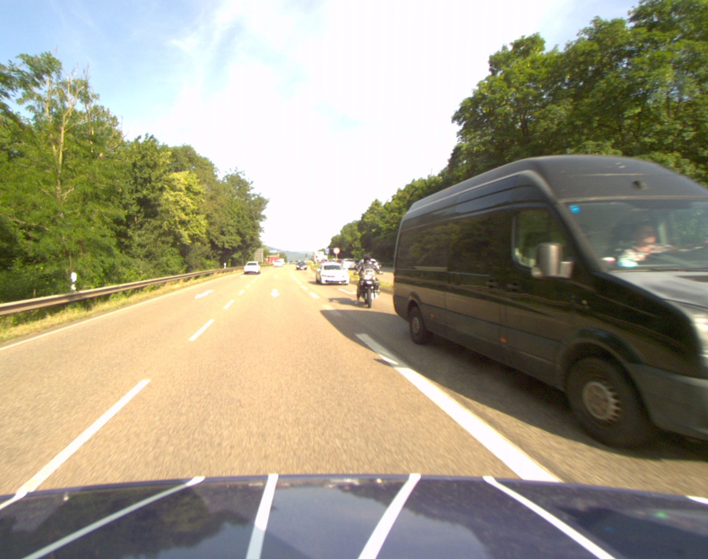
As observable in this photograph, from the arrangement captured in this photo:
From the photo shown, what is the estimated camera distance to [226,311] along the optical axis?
14.0 metres

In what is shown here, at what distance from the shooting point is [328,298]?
1830 centimetres

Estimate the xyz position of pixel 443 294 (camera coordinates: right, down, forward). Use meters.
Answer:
(1.24, 0.22, 6.64)

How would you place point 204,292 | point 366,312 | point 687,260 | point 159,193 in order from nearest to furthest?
1. point 687,260
2. point 366,312
3. point 204,292
4. point 159,193

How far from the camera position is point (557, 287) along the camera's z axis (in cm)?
409

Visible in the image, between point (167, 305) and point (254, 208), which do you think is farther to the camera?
point (254, 208)

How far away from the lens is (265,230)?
7595cm

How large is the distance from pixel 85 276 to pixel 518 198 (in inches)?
757

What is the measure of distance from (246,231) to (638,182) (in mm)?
62390

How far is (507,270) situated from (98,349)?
752cm

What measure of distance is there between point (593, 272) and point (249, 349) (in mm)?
5879

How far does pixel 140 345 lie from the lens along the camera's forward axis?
27.0ft

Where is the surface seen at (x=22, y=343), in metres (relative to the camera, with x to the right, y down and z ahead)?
(-7.61, 1.50, 8.37)

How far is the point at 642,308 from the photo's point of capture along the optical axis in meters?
3.56

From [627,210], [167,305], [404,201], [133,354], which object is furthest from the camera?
[404,201]

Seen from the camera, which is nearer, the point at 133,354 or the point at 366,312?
the point at 133,354

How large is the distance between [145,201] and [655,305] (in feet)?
88.7

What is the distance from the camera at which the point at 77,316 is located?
39.1 ft

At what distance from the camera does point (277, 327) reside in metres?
10.5

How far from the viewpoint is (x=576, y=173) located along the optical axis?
16.3 feet

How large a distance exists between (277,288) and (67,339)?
55.4 feet

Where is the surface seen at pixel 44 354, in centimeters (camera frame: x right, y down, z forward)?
(-613, 150, 732)

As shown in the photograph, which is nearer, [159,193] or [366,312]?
[366,312]
